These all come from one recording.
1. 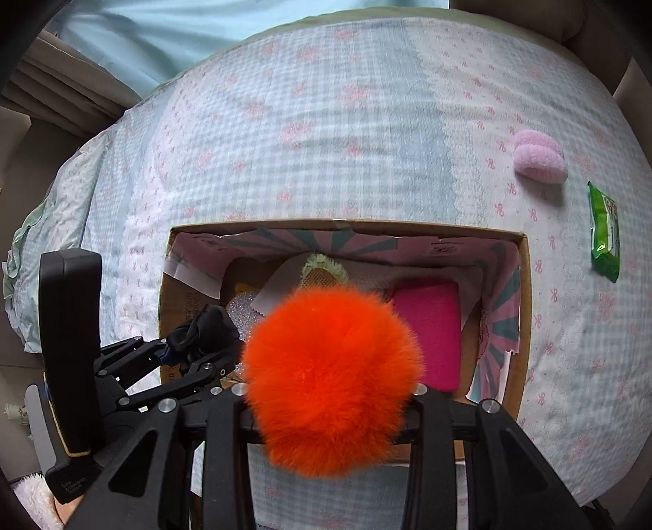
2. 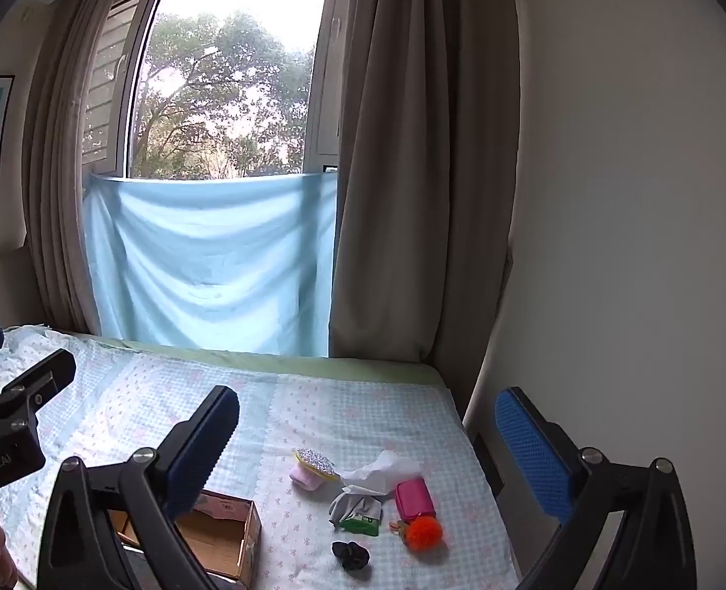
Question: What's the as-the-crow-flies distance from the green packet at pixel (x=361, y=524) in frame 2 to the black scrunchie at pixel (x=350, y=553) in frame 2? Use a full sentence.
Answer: The 3D distance between the green packet at pixel (x=361, y=524) in frame 2 and the black scrunchie at pixel (x=350, y=553) in frame 2 comes to 8.0 cm.

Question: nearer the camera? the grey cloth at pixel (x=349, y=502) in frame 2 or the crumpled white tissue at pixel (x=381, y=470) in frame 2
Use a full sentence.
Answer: Of the crumpled white tissue at pixel (x=381, y=470) in frame 2 and the grey cloth at pixel (x=349, y=502) in frame 2, the one nearer the lens is the grey cloth.

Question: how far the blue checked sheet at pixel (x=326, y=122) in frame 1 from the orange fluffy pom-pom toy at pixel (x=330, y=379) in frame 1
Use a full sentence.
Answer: As the crow flies, the blue checked sheet at pixel (x=326, y=122) in frame 1 to the orange fluffy pom-pom toy at pixel (x=330, y=379) in frame 1 is 32.9 cm.

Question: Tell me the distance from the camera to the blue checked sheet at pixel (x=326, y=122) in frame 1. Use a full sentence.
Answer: The depth of the blue checked sheet at pixel (x=326, y=122) in frame 1 is 29.2 cm.

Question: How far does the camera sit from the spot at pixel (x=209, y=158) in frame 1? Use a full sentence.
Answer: The spot at pixel (x=209, y=158) in frame 1 appears at a camera distance of 34.7 cm.

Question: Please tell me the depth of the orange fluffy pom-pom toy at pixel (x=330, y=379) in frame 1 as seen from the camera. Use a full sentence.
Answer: The photo places the orange fluffy pom-pom toy at pixel (x=330, y=379) in frame 1 at a depth of 6.6 cm.

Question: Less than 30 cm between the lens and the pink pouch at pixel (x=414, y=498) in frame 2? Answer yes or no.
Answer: no

